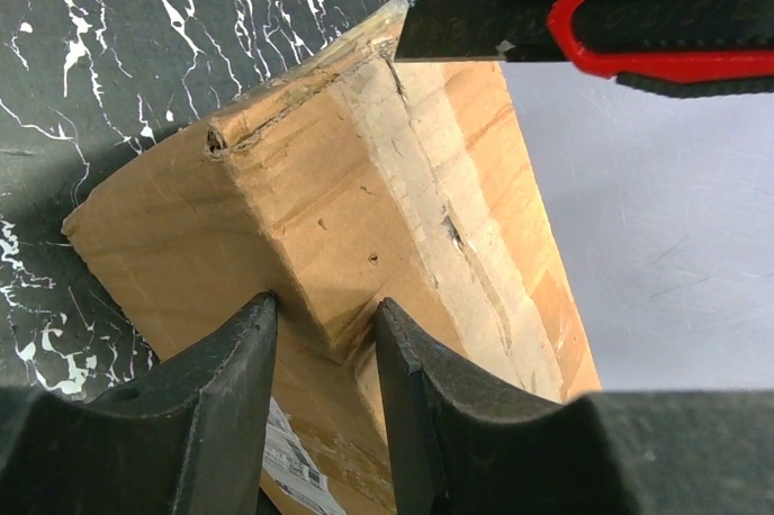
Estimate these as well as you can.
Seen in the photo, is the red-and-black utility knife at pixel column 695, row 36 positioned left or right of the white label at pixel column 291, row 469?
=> right
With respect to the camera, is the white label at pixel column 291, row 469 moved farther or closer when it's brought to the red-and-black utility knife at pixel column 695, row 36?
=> closer
